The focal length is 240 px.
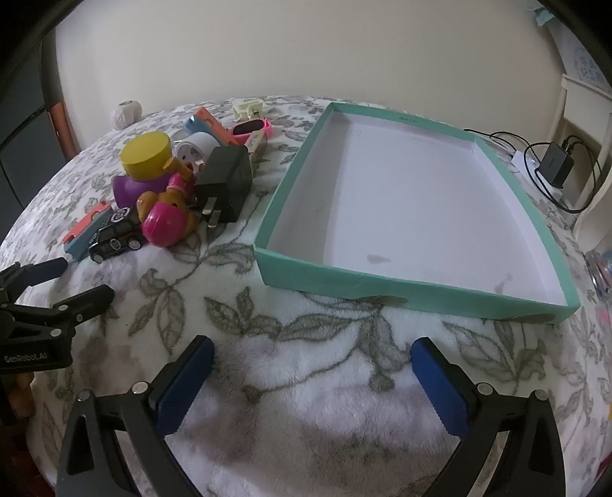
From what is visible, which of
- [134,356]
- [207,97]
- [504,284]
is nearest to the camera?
[134,356]

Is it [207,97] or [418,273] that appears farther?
[207,97]

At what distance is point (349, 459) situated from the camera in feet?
0.247

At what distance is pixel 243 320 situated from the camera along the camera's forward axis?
0.116 meters

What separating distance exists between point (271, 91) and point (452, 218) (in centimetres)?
51.5

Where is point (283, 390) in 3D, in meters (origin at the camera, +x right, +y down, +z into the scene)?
(-0.012, 0.054, 0.095)

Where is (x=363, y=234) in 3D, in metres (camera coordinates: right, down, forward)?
(0.035, -0.023, 0.149)

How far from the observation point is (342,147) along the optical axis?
0.750ft

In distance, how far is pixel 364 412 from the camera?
3.48 inches

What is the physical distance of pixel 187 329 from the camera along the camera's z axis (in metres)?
0.112

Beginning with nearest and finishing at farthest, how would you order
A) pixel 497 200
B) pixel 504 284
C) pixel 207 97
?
1. pixel 504 284
2. pixel 497 200
3. pixel 207 97

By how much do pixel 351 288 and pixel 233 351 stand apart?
6.5 centimetres

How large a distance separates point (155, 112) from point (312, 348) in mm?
833

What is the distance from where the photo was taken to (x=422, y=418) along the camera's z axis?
0.084 meters

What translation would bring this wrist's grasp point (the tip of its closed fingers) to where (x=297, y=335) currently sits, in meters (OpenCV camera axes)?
(-0.007, -0.005, -0.017)

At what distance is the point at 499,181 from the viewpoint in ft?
0.649

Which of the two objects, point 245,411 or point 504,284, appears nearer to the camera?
point 245,411

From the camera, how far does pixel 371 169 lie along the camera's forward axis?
20.1cm

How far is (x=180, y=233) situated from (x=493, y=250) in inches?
9.03

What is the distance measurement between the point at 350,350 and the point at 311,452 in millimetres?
52

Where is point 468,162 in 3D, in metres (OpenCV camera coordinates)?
(0.208, -0.142, 0.234)

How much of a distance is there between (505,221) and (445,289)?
0.506 ft

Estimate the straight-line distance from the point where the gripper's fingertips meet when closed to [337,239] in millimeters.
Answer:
60

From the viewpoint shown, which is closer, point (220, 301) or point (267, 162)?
point (220, 301)

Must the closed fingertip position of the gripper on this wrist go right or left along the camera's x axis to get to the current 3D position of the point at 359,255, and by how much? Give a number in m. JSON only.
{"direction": "right", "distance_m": 0.028}

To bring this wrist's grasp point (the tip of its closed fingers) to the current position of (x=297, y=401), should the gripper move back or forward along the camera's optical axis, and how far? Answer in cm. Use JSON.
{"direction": "back", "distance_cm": 3.7}

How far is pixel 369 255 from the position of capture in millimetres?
139
